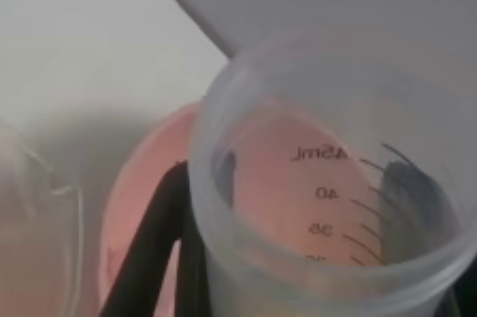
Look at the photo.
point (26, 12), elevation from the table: 0mm
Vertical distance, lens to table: 265mm
